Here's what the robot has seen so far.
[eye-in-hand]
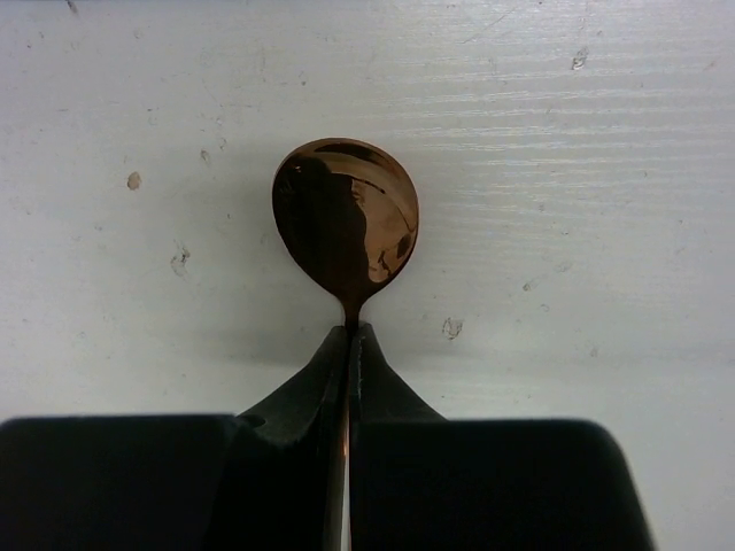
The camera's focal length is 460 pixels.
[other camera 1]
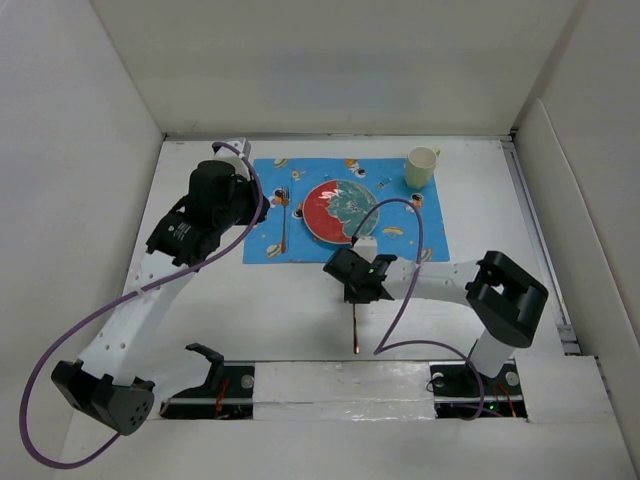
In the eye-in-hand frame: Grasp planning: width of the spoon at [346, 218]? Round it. 4 cm
